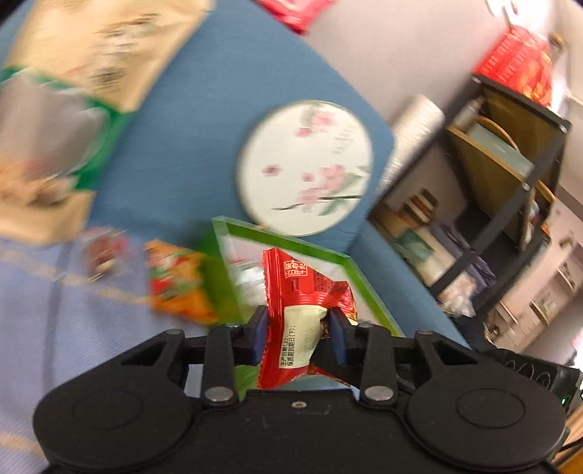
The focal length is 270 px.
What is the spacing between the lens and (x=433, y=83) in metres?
0.498

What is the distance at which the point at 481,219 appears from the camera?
35.20 inches

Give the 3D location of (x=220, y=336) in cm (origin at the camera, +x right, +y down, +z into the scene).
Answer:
(-2.8, 3.1, 9.1)

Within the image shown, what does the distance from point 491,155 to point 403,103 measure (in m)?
0.233

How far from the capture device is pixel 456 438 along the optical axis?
0.040 meters

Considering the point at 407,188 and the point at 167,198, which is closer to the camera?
the point at 167,198

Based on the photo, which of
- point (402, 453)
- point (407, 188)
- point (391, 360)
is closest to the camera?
point (402, 453)

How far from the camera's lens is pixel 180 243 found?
0.333 metres

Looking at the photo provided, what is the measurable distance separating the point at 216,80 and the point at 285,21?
0.462 ft

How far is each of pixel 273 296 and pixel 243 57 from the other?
0.948 ft

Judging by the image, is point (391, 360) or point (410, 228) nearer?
point (391, 360)

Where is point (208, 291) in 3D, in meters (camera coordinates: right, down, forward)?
(-0.102, 0.046, 0.292)

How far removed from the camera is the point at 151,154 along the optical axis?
260mm

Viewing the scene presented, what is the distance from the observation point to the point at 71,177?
0.599ft

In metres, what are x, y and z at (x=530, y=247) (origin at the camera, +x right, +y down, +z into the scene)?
(0.863, -0.009, 0.738)

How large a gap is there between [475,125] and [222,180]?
60.5 cm

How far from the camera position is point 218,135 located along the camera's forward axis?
29.3 centimetres

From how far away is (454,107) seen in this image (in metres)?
0.538

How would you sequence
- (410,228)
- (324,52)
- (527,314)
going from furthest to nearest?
(527,314), (410,228), (324,52)

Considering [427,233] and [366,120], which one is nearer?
[366,120]

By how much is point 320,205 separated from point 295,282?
269mm

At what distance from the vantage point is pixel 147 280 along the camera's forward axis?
253 millimetres

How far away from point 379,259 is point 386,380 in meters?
0.437
